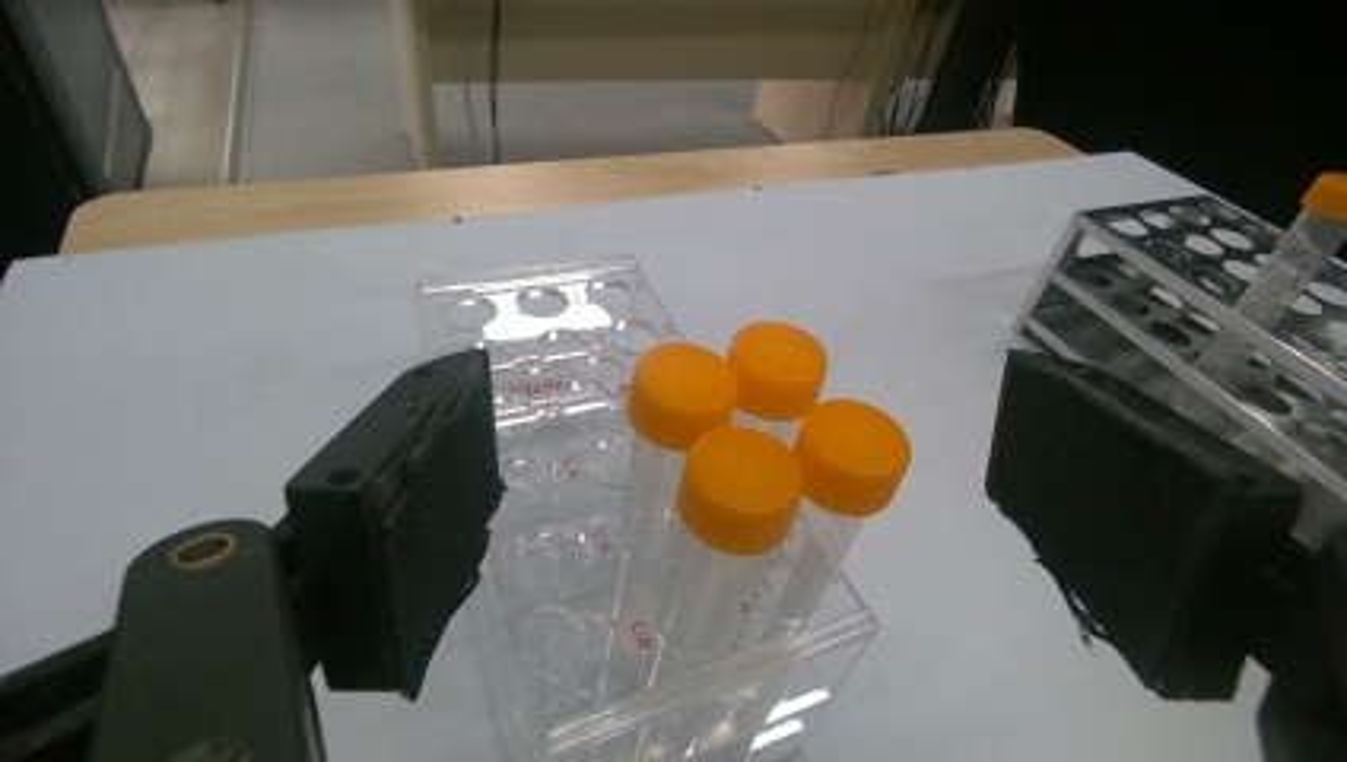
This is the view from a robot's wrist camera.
Input: how wide would u say the orange cap near <741, 471> is
Round it.
Output: approx. 2 cm
Input: Please report the distance between the lens and the orange cap near <741, 471>. Round it.
Output: approx. 12 cm
